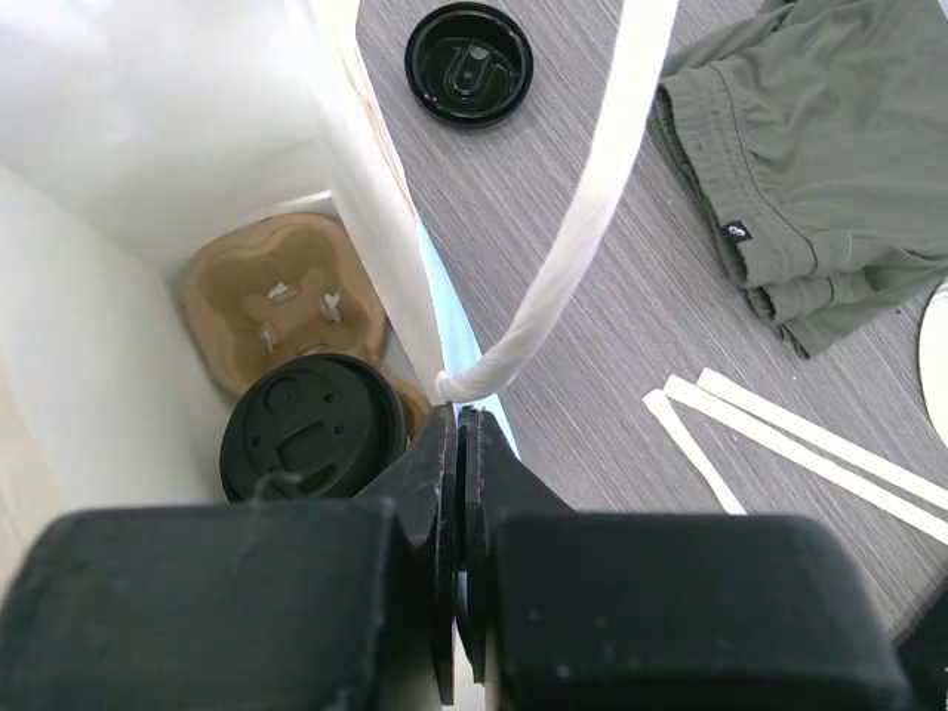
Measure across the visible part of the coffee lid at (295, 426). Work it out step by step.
Actual size ~ 8.8 cm
Endpoints: (227, 428), (405, 423)
Size in pixels = sqrt((405 - 227)**2 + (428 - 423)**2) = 178 px
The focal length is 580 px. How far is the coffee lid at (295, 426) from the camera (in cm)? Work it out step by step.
Depth = focal length * actual size / size in pixels = 580 * 8.8 / 178 = 28.7 cm
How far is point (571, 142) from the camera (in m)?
0.423
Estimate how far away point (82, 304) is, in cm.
25.8
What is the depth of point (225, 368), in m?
0.337
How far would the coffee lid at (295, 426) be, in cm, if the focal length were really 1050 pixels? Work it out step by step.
Depth = focal length * actual size / size in pixels = 1050 * 8.8 / 178 = 51.9 cm
